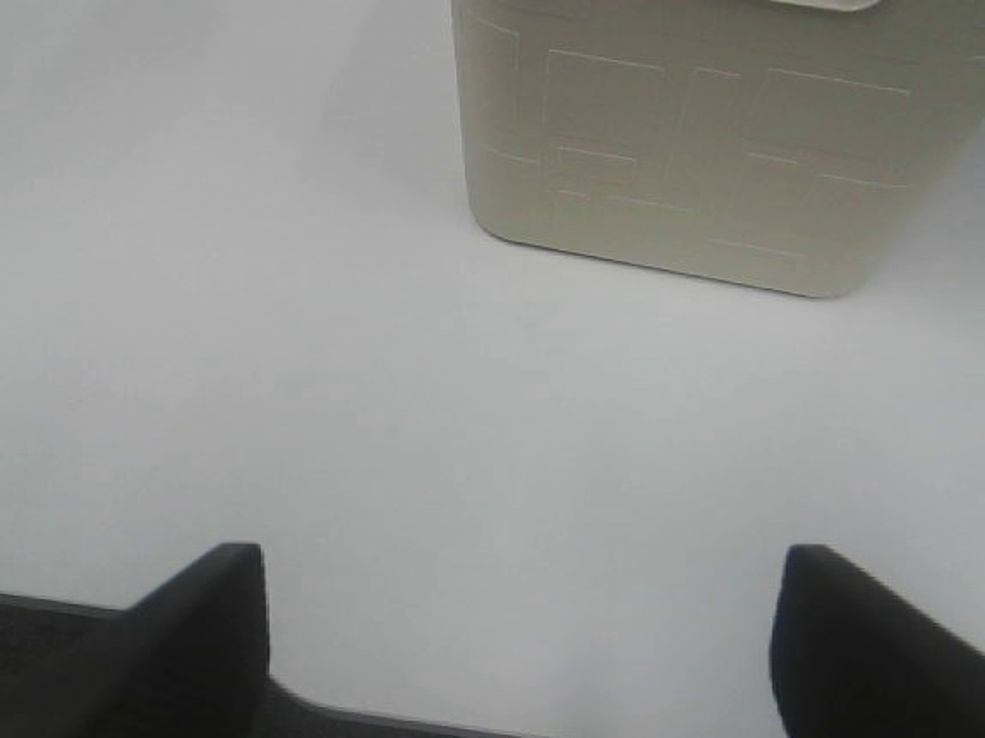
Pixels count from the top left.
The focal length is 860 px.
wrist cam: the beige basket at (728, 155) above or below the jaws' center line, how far 2.9 cm up relative to the gripper axis.
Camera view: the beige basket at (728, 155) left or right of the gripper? Pretty sure it's right.
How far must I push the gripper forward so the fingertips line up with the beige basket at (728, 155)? Around 30.2 cm forward.
